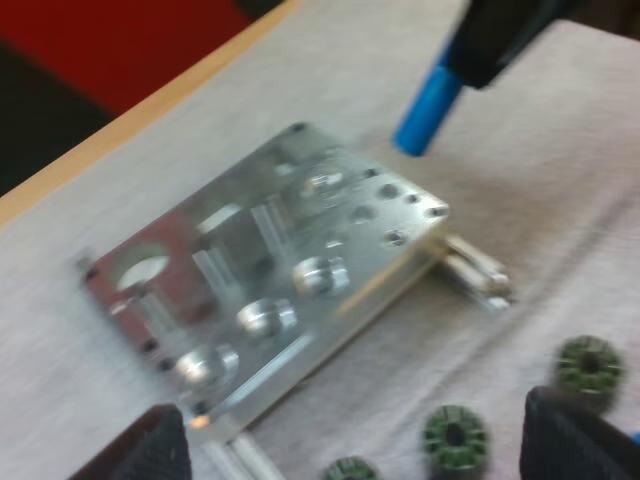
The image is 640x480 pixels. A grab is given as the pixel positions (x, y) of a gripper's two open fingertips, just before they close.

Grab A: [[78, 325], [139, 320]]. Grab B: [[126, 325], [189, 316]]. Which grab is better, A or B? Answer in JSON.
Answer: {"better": "B", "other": "finger_hits_object"}

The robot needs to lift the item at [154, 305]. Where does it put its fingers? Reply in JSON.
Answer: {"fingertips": [[132, 331], [183, 295]]}

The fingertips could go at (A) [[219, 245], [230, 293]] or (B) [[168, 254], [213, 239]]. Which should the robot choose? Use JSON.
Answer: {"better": "A", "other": "misses"}

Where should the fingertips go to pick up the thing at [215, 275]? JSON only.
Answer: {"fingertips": [[203, 291], [235, 251]]}

